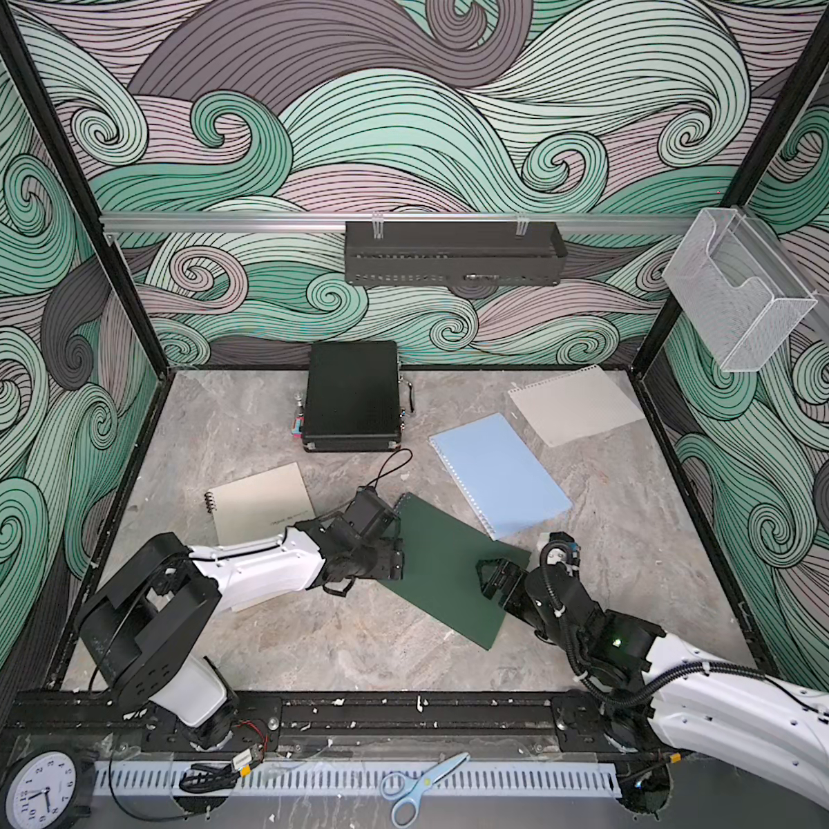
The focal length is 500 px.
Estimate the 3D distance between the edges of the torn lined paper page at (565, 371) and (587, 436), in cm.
18.8
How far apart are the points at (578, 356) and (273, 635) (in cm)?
94.9
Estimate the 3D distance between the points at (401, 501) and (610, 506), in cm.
41.3
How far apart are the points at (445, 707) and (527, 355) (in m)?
0.814
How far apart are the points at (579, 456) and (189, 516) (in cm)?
81.0
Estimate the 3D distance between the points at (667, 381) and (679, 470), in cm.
21.0
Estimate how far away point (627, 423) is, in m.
1.132
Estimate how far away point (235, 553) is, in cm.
52.3
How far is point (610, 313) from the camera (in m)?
1.175
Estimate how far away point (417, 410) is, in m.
1.152
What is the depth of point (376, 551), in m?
0.810
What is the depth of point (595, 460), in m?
1.063
